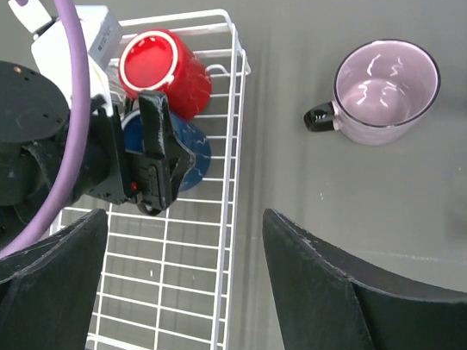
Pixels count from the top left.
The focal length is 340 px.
**Would pulling the mauve mug near (x=387, y=81) toward the red mug near (x=157, y=61) mean dragging it to the right in the image?
A) no
B) yes**
A

**Once the picture is given a quarter turn to the left, is the red mug near (x=157, y=61) positioned lower or higher than the mauve mug near (x=387, y=81)?
A) higher
B) lower**
B

**Between saying the rack near (x=161, y=313) is on the photo's right and saying it is on the photo's left, which is the mistake, the first or the second?
A) the first
B) the second**
A

